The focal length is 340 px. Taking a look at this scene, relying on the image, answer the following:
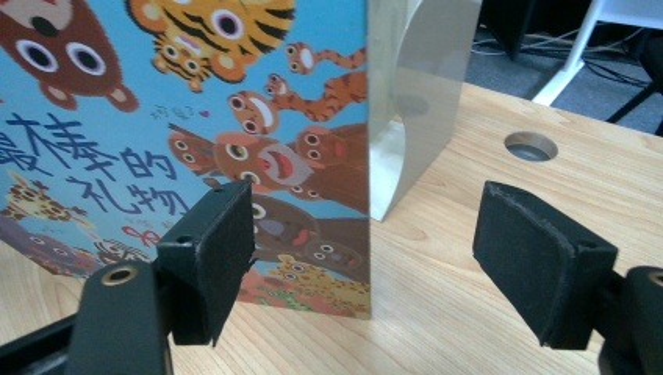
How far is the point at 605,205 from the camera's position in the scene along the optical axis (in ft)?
0.936

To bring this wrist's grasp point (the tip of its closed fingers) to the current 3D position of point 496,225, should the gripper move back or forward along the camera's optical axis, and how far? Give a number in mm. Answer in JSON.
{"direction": "back", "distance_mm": 20}

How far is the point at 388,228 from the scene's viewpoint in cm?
28.7

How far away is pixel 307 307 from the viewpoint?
9.29 inches

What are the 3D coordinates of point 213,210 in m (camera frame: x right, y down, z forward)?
(-0.028, 0.005, 0.080)

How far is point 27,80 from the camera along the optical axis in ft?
0.407

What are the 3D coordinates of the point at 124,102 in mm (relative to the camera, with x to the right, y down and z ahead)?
(-76, -31, 123)

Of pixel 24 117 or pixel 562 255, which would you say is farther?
pixel 24 117

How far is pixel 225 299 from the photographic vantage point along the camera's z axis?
7.9 cm

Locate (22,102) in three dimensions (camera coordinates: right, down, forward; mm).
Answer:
(-121, -33, 133)

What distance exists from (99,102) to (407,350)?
21.4 centimetres

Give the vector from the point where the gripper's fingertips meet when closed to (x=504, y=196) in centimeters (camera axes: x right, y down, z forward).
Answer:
(3.7, -0.4, -2.3)

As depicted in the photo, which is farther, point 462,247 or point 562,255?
point 462,247

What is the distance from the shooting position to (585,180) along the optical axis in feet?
1.006

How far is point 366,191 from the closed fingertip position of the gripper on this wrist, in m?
0.022

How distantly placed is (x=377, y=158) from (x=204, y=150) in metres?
0.238

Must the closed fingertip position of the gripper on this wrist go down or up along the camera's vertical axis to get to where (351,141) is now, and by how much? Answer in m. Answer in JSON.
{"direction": "up", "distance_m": 0.022}

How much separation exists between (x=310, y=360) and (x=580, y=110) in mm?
1659

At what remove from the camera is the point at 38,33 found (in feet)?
0.356

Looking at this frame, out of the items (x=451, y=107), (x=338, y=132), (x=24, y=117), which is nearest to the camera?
(x=338, y=132)

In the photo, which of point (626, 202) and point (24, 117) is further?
point (626, 202)

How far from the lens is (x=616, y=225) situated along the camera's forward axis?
10.65 inches

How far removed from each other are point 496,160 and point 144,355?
34.9 centimetres

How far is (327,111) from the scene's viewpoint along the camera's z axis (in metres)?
0.109

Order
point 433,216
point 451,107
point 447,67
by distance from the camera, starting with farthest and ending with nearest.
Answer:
1. point 451,107
2. point 433,216
3. point 447,67

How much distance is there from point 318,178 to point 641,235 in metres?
0.281
